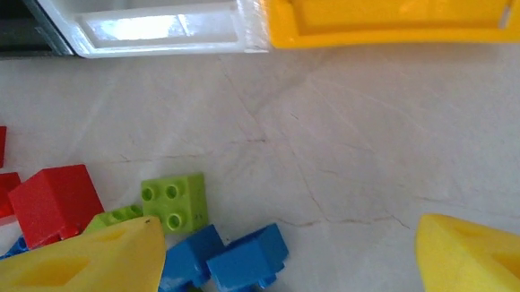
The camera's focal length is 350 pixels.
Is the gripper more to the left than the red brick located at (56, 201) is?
no
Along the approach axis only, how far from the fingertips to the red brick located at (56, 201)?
9.2 cm
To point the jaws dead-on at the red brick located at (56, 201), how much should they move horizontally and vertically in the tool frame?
left 13.7 cm, down 7.3 cm
